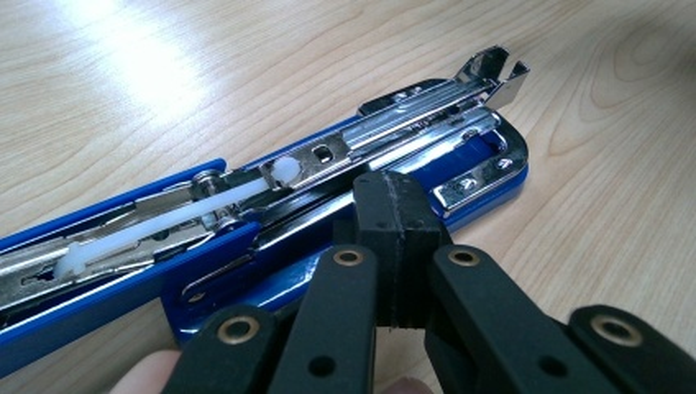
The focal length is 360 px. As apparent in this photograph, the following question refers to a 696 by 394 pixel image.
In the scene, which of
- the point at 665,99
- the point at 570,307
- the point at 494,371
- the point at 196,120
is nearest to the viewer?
the point at 494,371

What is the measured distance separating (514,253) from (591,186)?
50 mm

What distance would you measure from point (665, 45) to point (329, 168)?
0.224 meters

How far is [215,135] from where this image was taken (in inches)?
5.70

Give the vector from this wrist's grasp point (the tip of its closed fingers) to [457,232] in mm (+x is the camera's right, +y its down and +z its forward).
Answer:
(28, 10, 14)

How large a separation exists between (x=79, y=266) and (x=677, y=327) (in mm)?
167

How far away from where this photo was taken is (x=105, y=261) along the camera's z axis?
7.9 cm

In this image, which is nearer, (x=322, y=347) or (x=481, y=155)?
(x=322, y=347)

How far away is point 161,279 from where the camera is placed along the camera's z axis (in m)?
0.082

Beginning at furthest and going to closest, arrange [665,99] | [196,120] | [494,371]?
[665,99]
[196,120]
[494,371]

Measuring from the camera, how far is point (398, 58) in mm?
181

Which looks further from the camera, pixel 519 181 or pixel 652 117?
pixel 652 117

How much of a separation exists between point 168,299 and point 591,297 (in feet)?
0.422

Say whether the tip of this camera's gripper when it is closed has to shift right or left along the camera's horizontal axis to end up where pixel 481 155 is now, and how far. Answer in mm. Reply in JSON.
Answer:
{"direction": "right", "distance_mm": 38}

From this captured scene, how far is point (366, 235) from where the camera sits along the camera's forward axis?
7.2 centimetres

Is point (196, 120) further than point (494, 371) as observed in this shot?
Yes

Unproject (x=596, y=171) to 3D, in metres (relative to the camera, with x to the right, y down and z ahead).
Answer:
(0.102, -0.011, 0.145)

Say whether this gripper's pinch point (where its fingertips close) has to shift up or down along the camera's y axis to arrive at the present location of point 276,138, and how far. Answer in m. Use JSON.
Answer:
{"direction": "up", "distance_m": 0.026}

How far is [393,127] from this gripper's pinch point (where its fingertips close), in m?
0.024

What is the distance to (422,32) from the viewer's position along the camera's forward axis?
195 mm

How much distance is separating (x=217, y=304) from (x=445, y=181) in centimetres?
7.9

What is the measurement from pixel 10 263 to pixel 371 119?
0.097m

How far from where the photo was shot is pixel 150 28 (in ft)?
0.606

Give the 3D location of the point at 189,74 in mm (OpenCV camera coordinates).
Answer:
(-74, -57, 165)

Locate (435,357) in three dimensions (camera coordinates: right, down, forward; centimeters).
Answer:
(1.8, 3.3, 7.2)

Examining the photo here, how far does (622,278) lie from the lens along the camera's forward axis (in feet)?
0.391

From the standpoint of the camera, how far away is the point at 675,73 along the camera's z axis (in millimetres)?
186
